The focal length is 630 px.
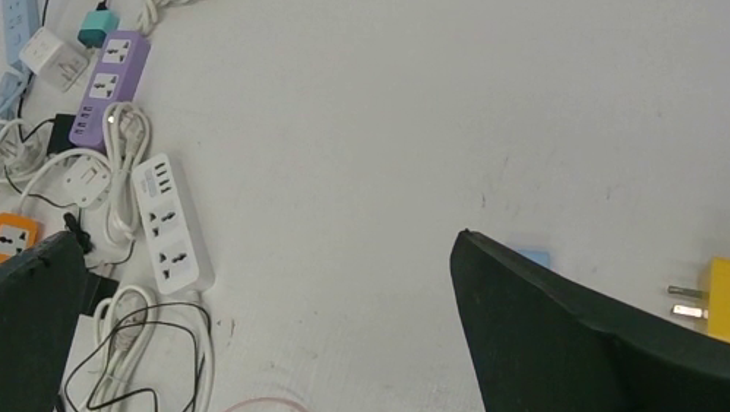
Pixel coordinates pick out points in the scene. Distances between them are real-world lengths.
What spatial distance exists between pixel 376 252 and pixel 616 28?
288 millimetres

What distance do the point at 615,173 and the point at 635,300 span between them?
4.02 inches

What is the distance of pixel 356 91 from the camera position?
0.635m

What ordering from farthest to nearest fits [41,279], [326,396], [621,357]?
[326,396]
[41,279]
[621,357]

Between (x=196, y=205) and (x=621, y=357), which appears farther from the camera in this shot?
(x=196, y=205)

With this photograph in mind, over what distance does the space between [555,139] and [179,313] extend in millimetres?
384

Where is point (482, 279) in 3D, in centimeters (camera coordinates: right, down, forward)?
(2.3, 1.5, 13.4)

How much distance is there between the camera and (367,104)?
2.055 feet

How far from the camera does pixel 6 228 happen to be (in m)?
0.664

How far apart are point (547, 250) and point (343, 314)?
7.05 inches

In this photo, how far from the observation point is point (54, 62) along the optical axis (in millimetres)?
730

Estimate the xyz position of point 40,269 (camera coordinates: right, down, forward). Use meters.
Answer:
(-0.062, 0.012, 0.113)

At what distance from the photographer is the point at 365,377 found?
21.31 inches

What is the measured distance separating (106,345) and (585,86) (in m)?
0.520

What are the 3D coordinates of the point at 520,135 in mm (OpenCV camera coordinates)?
(133, -62, 569)

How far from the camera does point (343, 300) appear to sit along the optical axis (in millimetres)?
569

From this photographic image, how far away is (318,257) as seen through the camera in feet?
1.931

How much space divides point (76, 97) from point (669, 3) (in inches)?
25.87

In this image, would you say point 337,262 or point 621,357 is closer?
point 621,357

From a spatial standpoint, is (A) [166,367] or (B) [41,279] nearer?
(B) [41,279]

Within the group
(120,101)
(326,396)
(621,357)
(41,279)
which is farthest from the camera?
(120,101)

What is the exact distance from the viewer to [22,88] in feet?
2.533

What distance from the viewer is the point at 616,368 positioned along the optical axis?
0.280ft
